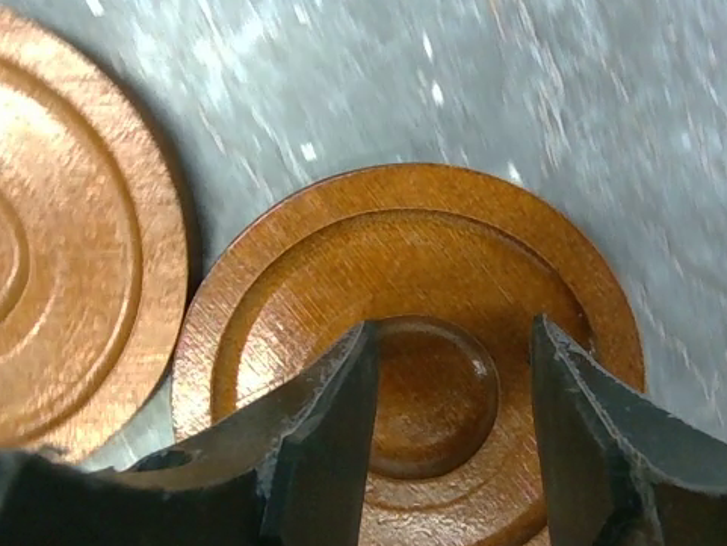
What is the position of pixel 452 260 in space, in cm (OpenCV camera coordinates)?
(2.0, -0.3, 14.6)

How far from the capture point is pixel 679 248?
0.15m

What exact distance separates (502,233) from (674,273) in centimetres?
4.9

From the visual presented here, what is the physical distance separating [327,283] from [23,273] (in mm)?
69

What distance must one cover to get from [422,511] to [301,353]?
48mm

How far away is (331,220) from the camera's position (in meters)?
0.15

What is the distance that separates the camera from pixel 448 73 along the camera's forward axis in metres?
0.15

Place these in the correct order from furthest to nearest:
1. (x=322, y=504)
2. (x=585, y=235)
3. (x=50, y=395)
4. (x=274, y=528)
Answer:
(x=50, y=395)
(x=585, y=235)
(x=322, y=504)
(x=274, y=528)

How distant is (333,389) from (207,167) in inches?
2.93

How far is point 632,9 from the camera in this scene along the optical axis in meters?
0.15

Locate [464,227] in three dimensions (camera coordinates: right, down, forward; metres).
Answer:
(0.023, -0.010, 0.144)

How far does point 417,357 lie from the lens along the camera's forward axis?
151 mm

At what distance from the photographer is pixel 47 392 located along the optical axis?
6.46 inches

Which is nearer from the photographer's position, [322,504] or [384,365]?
[322,504]

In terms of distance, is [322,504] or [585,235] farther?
[585,235]

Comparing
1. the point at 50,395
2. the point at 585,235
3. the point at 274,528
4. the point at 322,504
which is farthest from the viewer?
the point at 50,395

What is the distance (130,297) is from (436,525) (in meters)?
0.09

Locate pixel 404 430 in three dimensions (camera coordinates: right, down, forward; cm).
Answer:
(1.0, 3.7, 15.5)

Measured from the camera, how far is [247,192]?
6.15 inches

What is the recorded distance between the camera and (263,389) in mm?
156

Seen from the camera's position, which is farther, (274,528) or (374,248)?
(374,248)

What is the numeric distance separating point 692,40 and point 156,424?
15.9 centimetres

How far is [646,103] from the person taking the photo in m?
0.15
